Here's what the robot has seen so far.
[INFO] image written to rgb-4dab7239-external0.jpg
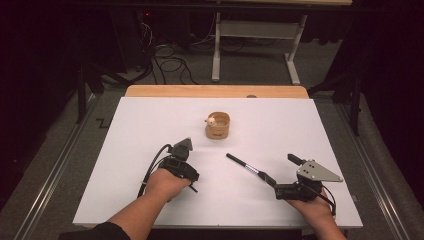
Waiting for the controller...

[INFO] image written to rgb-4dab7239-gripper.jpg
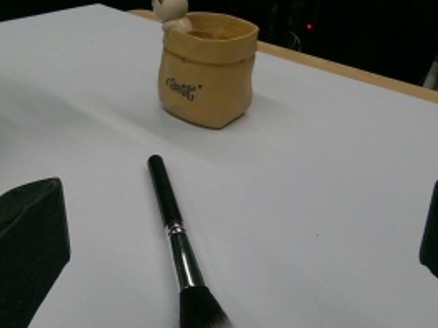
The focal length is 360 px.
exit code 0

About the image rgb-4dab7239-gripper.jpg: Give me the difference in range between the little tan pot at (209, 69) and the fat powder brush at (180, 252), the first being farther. 0.094 m
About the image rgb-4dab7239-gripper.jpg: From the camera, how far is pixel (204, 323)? 0.147 m
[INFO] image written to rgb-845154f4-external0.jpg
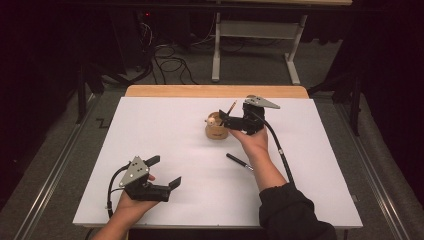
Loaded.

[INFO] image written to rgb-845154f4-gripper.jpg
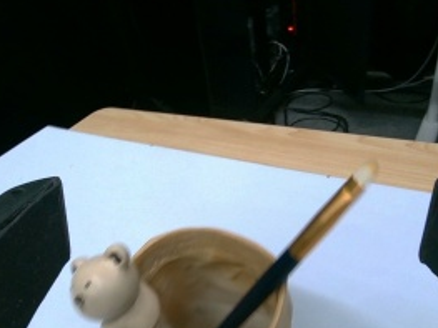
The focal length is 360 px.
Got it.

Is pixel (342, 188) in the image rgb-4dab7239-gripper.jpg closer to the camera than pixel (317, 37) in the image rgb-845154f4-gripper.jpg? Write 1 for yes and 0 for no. 1
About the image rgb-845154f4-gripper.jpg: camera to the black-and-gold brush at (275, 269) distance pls 0.132 m
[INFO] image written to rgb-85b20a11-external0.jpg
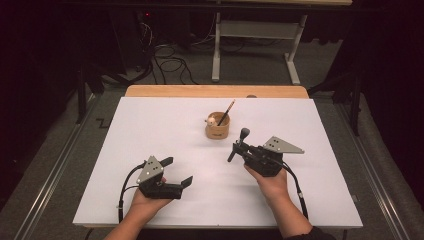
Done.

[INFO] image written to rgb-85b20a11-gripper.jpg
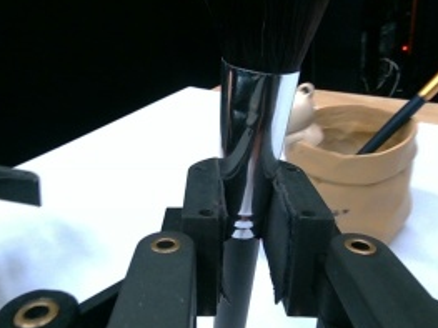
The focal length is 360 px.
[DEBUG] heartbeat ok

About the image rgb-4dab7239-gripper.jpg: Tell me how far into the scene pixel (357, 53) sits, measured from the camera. 1.650 m
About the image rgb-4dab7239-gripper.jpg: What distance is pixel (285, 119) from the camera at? 0.337 m
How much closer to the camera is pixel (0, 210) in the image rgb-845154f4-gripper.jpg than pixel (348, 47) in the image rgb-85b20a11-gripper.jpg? 1.411 m
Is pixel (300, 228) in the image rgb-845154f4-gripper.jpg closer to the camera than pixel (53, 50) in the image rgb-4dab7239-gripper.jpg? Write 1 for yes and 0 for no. 1
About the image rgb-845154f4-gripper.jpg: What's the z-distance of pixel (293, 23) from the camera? 1.813 m
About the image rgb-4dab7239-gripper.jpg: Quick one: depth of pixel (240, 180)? 0.257 m
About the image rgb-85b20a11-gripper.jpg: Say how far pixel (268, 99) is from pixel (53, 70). 1.156 m
